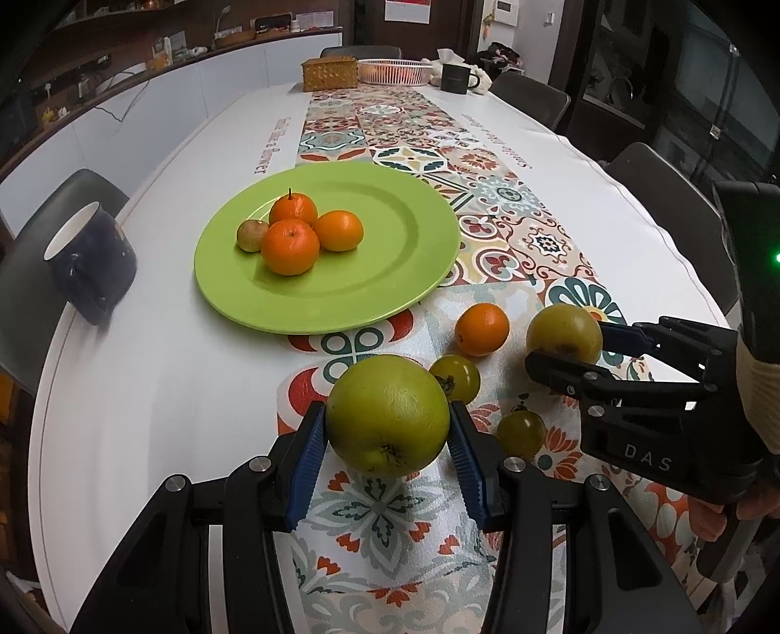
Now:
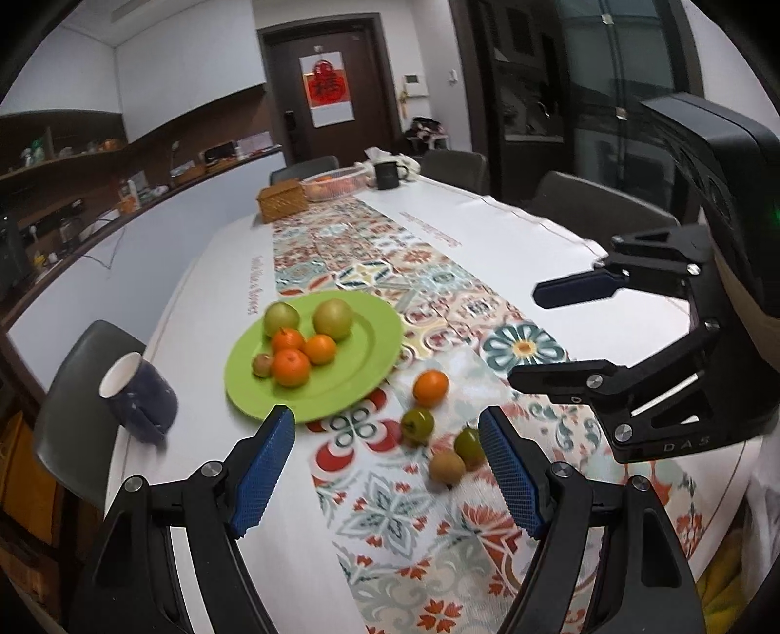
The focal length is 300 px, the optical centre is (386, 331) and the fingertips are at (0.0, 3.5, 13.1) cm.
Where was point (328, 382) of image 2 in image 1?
[338, 280]
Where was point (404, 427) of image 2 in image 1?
[437, 381]
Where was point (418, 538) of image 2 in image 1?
[411, 551]
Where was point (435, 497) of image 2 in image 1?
[450, 498]
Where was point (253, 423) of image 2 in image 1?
[218, 318]
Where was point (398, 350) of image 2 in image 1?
[450, 264]
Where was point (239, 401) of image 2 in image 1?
[206, 287]
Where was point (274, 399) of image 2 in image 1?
[256, 289]
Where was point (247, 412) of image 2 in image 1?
[213, 303]
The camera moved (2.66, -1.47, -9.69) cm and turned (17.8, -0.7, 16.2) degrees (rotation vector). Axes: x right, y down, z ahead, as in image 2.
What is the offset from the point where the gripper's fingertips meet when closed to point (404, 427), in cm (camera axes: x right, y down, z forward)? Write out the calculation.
Match in image 1: (437, 381)
Lens distortion: small
With the camera's turn undone = (437, 381) rotated by (-17.8, 0.7, -16.2) degrees = (473, 465)
Parallax in x = 473 − 404 = 69 px
Pixels from centre = 473 − 386 = 87 px
Depth = (focal length × move right − pixels from centre × move ahead) ÷ parallax = (300 × 2.66 − 87 × (-9.69)) ÷ 69 = (798 − (-843.03)) ÷ 69 = 1641.03 ÷ 69 = 23.8 cm
Right of the camera ≈ 1.5 cm
Down from the camera ≈ 7.9 cm
From the fingertips = (right, down, depth) − fingertips = (1.5, 7.9, 23.8) − (0.0, 3.5, 13.1) = (1.5, 4.4, 10.7) cm
Between the fingers? no
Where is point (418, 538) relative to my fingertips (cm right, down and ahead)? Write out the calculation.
Match in image 1: (411, 551)
Lens distortion: significant, but it mostly cancels in the depth
With the camera's turn undone = (411, 551) rotated by (-17.8, 0.7, -16.2) degrees = (523, 719)
Parallax in y = 719 − 538 = 181 px
Pixels from centre = 719 − 331 = 388 px
Depth = (focal length × move down − pixels from centre × move ahead) ÷ parallax = (300 × (-1.47) − 388 × (-9.69)) ÷ 181 = (-441 − (-3759.72)) ÷ 181 = 3318.72 ÷ 181 = 18.3 cm
Right of the camera ≈ 2.3 cm
Down from the camera ≈ 15.3 cm
From the fingertips = (right, down, depth) − fingertips = (2.3, 15.3, 18.3) − (0.0, 3.5, 13.1) = (2.3, 11.8, 5.2) cm
Between the fingers? no
